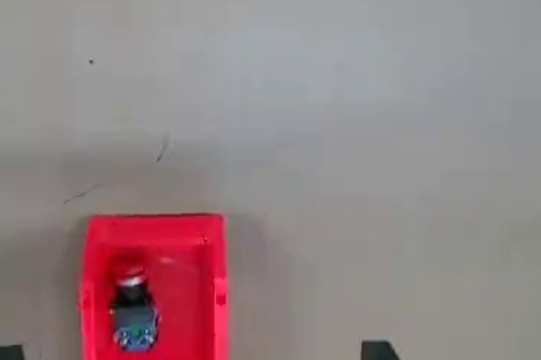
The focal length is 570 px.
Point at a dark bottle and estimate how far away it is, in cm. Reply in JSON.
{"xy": [131, 303], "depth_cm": 47.8}
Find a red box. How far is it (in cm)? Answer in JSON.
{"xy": [155, 329], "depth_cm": 48.7}
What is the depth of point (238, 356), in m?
0.529
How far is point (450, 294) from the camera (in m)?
0.530
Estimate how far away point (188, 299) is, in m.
0.509
